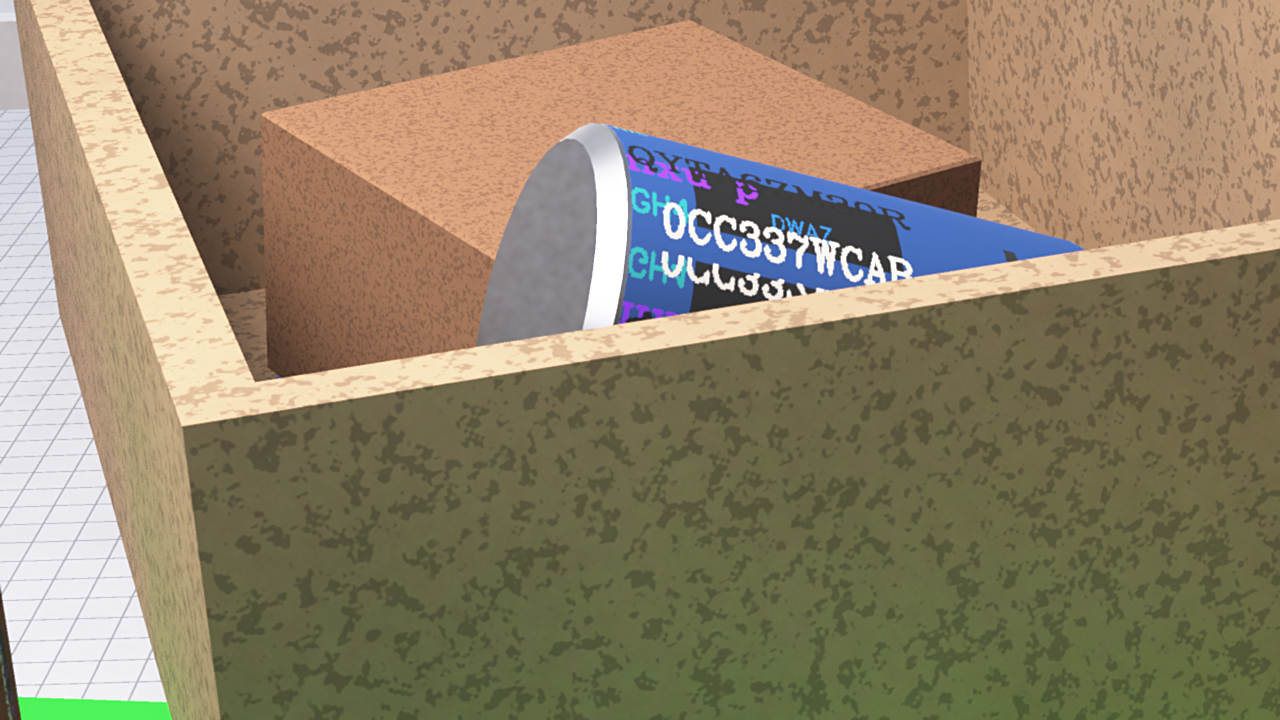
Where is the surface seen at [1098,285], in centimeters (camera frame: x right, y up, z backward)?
(7.9, 1.3, -50.7)

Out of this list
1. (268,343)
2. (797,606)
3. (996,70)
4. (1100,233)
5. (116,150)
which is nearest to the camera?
(797,606)

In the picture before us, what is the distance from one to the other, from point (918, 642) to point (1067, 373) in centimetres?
5.5

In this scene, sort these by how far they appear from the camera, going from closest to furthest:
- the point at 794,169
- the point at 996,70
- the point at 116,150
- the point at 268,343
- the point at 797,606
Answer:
1. the point at 797,606
2. the point at 116,150
3. the point at 794,169
4. the point at 268,343
5. the point at 996,70

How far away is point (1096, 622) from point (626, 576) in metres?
0.09

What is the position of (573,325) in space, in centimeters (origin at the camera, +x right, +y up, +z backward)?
(-1.2, 0.6, -52.8)

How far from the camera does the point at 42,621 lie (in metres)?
0.68

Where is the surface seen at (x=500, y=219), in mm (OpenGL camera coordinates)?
(-30, 30, -631)

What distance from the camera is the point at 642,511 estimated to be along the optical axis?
0.50 metres

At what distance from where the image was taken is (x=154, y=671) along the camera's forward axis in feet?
2.15

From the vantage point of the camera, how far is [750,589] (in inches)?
20.02

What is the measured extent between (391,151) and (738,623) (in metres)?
0.19

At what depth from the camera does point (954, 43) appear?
908mm

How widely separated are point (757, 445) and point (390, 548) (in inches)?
2.56

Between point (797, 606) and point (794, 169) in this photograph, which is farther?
point (794, 169)

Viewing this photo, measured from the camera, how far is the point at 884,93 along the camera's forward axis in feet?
2.98

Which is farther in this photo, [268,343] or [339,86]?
[339,86]

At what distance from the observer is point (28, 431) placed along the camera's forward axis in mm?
791

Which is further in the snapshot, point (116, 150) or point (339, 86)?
point (339, 86)

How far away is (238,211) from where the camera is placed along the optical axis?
34.02 inches

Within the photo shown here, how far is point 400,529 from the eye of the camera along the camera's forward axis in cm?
48.6

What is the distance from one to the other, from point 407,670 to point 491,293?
0.355ft

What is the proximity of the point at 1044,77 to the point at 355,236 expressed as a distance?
0.27 meters
